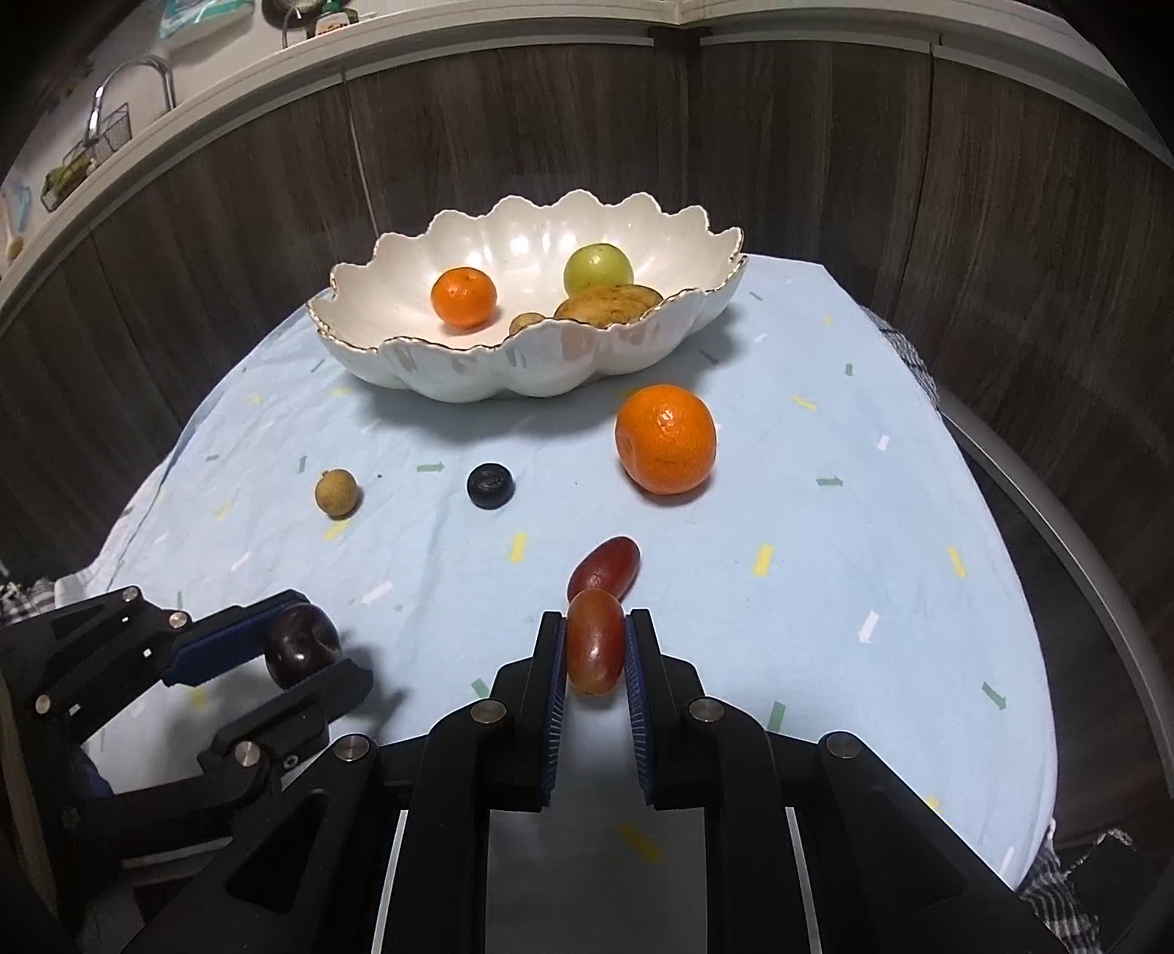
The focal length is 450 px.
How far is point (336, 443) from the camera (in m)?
0.23
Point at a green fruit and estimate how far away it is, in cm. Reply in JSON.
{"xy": [598, 266], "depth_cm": 26.4}
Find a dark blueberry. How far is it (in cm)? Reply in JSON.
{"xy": [491, 483], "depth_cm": 19.2}
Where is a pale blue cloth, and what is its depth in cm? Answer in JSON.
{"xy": [844, 550], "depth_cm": 16.3}
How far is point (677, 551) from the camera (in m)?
0.17
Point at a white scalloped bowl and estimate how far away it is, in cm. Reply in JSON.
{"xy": [470, 371], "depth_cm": 18.7}
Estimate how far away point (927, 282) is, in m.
0.28
